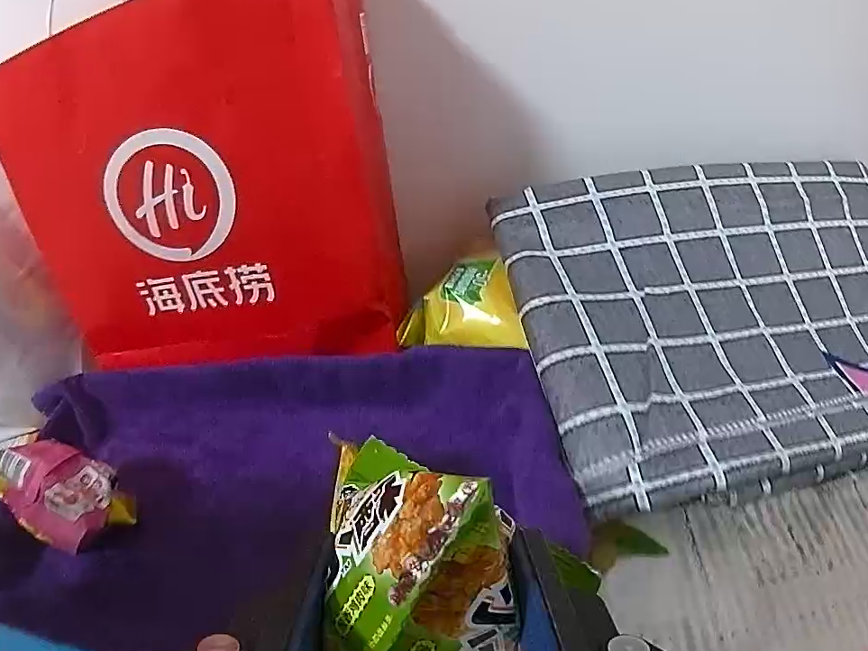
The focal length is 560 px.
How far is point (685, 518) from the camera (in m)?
0.265
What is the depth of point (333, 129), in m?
0.252
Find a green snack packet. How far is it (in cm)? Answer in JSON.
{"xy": [413, 583], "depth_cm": 8.6}
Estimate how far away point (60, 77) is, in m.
0.215
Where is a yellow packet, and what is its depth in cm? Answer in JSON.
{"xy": [467, 304], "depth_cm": 34.4}
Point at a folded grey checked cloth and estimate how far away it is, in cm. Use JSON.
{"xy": [728, 322], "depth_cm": 30.9}
